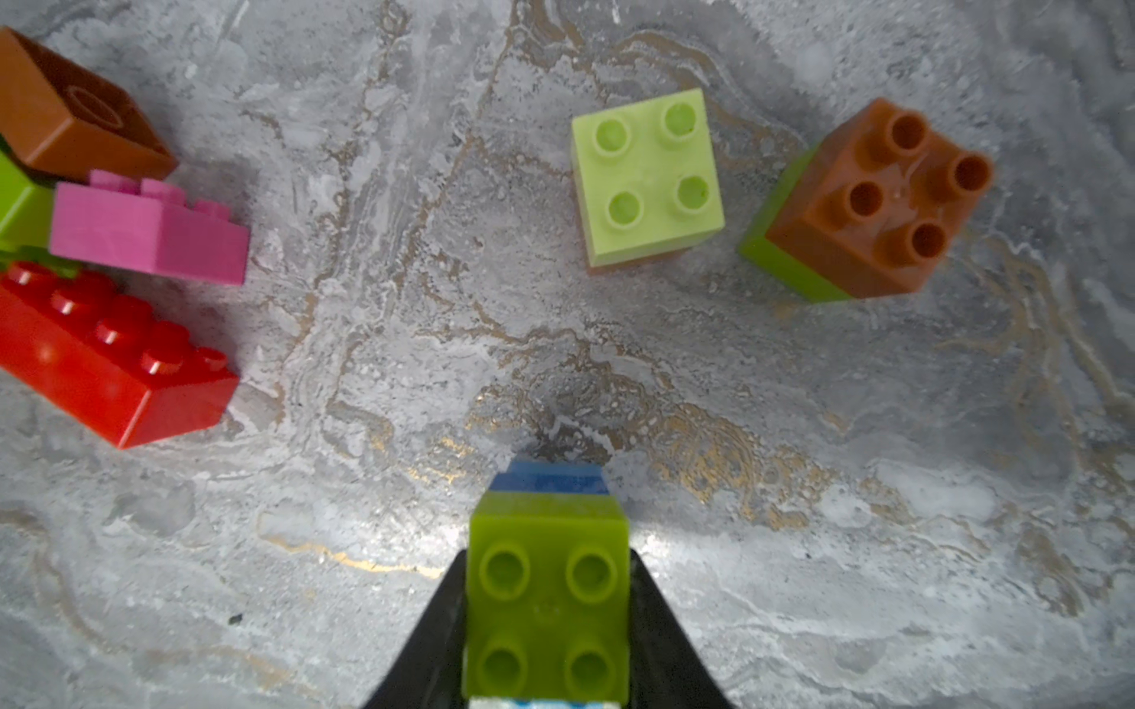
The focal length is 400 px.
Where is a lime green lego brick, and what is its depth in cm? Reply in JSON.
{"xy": [644, 166], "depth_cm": 9.5}
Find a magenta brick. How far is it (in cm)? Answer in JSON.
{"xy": [120, 223], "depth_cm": 11.0}
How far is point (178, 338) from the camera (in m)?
0.131
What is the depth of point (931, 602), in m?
0.131
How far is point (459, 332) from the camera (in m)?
0.137
